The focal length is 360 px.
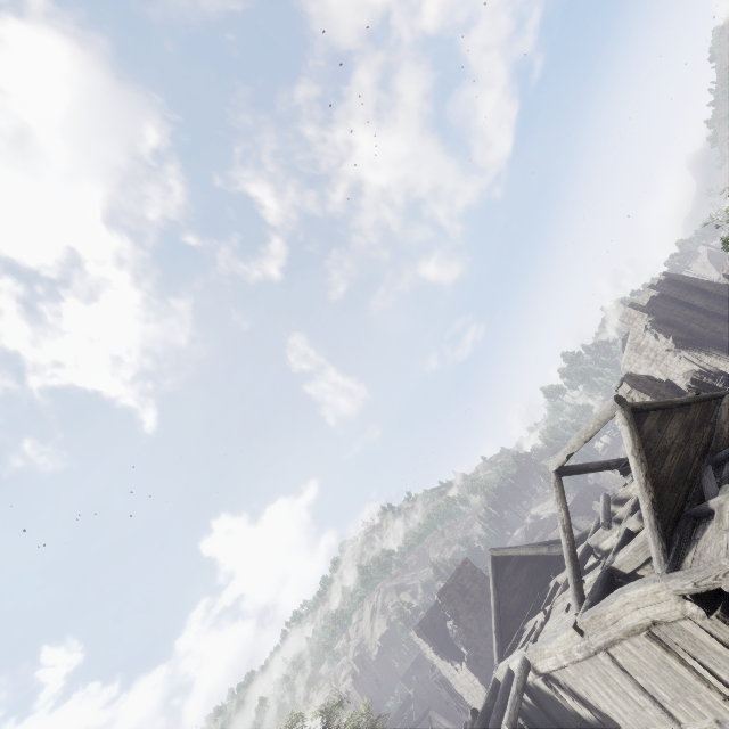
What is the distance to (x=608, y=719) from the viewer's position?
39.7 feet

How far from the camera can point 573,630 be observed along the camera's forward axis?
1159 centimetres

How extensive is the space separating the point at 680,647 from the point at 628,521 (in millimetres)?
5688

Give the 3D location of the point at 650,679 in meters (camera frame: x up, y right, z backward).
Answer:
(-8.55, 7.77, -9.89)

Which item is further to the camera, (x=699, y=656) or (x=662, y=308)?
(x=662, y=308)

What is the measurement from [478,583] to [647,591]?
2331cm

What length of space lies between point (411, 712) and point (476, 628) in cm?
6051

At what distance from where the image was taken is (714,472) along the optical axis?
976 cm

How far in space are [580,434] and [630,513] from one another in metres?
4.38

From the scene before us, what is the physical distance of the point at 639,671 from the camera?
10.1 m

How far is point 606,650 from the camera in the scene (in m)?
10.8

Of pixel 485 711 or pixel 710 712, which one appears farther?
pixel 485 711

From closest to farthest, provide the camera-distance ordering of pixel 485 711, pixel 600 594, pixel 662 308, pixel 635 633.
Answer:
1. pixel 635 633
2. pixel 600 594
3. pixel 485 711
4. pixel 662 308

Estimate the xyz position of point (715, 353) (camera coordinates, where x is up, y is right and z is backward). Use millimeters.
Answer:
(716, 23243, -24109)

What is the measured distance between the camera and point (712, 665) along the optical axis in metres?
8.26

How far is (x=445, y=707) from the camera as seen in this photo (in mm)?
60312

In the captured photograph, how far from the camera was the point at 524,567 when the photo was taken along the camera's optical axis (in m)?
21.4

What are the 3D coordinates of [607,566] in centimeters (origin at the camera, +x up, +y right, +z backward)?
(-696, 837, -1254)

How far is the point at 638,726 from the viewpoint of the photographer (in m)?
11.1

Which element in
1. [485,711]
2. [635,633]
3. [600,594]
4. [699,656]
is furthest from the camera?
[485,711]

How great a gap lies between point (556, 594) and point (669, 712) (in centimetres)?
658

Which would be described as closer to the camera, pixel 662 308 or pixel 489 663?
pixel 489 663

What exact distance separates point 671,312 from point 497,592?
82.6ft
